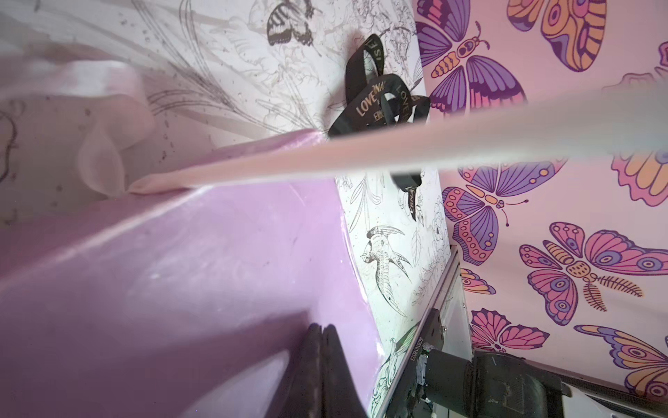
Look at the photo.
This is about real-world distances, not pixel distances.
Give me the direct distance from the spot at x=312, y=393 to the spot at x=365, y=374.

7.1 centimetres

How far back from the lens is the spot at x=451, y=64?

47.6 centimetres

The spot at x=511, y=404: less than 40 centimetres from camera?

yes

